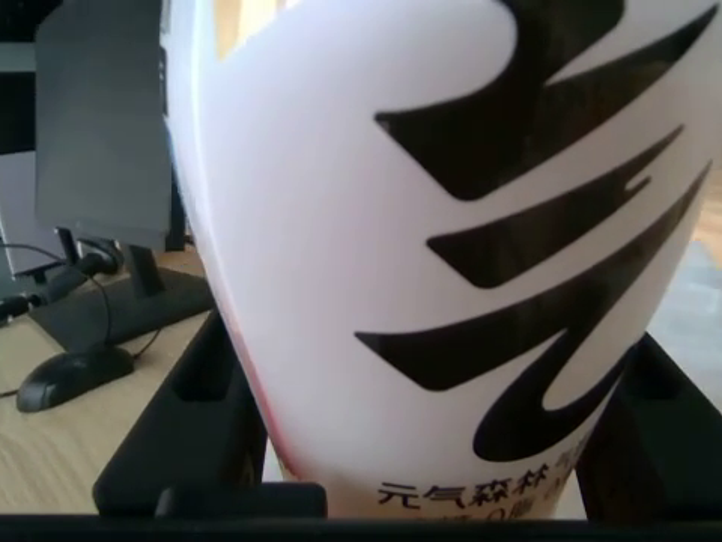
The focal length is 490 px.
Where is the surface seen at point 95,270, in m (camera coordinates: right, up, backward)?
(-0.415, 0.001, -0.768)

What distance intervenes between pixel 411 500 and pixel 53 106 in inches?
29.19

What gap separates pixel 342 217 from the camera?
0.05 meters

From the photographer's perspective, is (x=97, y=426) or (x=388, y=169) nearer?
(x=388, y=169)

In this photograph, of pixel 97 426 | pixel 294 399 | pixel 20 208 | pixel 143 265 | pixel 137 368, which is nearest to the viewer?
pixel 294 399

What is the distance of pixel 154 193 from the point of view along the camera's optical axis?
0.42 metres

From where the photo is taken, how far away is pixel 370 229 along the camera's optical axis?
0.05 metres

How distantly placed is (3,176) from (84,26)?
2.226 ft

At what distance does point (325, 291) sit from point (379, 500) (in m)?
0.04

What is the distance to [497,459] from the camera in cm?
7.1

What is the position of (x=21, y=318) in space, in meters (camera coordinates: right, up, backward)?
(-0.444, -0.062, -0.645)

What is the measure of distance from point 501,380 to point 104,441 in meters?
0.33

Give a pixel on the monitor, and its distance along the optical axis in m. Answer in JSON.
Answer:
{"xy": [106, 136], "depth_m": 0.498}

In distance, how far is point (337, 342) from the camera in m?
0.06

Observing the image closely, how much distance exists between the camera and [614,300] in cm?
6.0

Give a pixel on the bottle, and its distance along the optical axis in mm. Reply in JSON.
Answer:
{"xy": [467, 258], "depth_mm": 53}

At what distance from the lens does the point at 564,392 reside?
0.07 metres

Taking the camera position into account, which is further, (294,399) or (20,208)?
(20,208)

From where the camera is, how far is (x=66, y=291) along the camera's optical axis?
0.71 m
